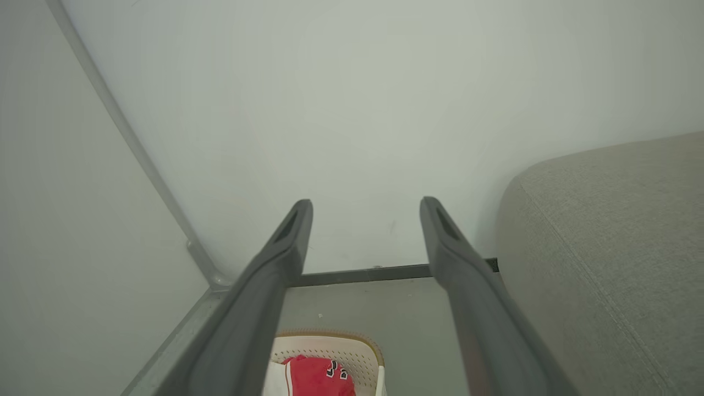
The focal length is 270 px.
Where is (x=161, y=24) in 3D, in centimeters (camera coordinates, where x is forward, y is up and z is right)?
(54.0, 35.0, -39.3)

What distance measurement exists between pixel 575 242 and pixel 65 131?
92.9 centimetres

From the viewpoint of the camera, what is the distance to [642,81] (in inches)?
17.07

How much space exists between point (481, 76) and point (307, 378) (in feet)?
2.095

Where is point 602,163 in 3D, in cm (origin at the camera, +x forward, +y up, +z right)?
(38.8, 4.5, 36.6)

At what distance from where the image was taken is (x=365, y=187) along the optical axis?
648 millimetres

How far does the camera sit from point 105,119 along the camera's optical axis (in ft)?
2.103

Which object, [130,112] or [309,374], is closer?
[309,374]

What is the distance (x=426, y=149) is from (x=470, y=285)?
1.737ft

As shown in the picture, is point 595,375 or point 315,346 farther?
point 315,346

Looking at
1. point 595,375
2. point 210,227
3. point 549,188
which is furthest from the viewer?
point 210,227

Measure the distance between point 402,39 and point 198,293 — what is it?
0.859 metres

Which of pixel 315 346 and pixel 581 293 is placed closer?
pixel 581 293

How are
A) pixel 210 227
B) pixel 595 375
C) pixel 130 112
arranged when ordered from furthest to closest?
1. pixel 210 227
2. pixel 130 112
3. pixel 595 375

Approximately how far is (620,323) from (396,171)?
0.440m

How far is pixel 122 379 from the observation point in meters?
0.575

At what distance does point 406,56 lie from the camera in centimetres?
49.1

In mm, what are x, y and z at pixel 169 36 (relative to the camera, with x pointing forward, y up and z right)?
(551, 329, -383)

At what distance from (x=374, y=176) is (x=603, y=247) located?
1.384 feet

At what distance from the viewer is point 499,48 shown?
455 millimetres

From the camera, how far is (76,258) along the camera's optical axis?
54.0 cm

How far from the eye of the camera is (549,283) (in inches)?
12.80

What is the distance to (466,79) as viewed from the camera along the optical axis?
0.491 m
